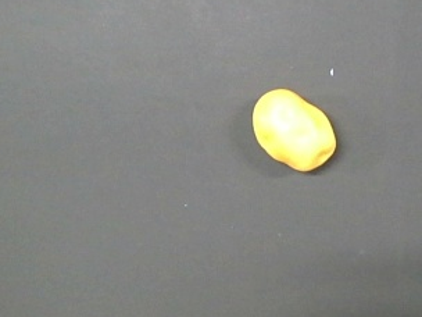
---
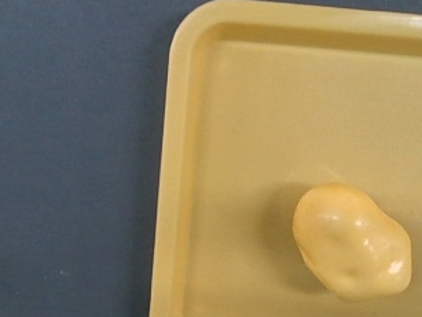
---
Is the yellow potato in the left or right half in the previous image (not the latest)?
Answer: Right.
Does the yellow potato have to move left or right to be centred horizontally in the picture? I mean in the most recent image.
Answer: Left.
